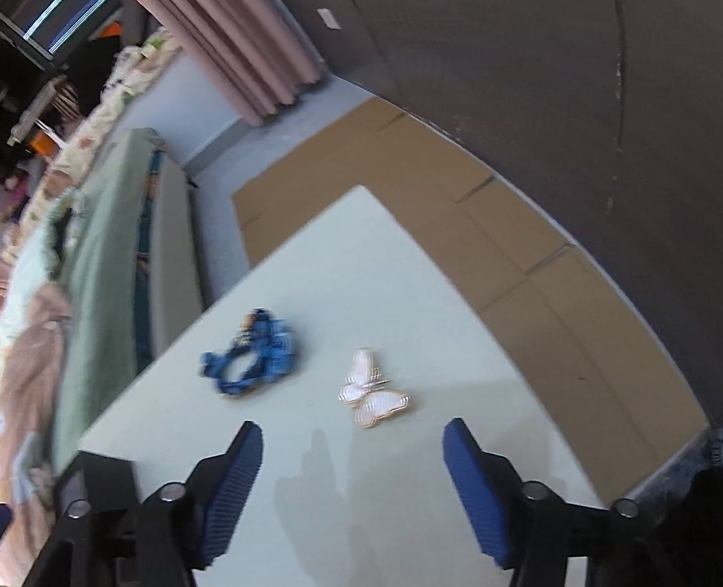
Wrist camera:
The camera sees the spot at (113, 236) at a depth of 65 cm.
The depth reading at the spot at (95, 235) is 62 cm.
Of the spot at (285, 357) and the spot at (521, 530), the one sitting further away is the spot at (285, 357).
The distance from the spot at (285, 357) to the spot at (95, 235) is 74 cm.
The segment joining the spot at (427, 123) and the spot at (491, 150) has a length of 31 cm.
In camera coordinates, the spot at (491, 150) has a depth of 73 cm.
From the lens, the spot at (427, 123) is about 96 cm away.
